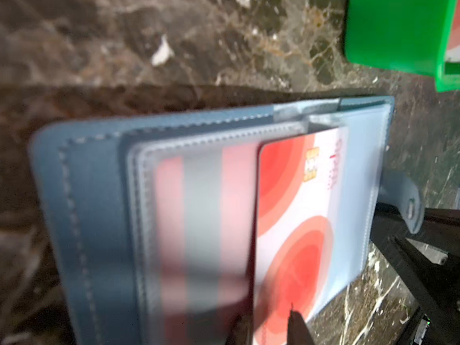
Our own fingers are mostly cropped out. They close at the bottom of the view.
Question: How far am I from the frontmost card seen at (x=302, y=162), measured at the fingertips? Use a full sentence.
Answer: Measured at the fingertips, my distance to the frontmost card seen at (x=302, y=162) is 2.2in.

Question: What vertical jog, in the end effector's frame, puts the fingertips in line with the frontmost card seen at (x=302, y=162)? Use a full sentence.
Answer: In the end effector's frame, the vertical correction needed to align with the frontmost card seen at (x=302, y=162) is 1.9in up.

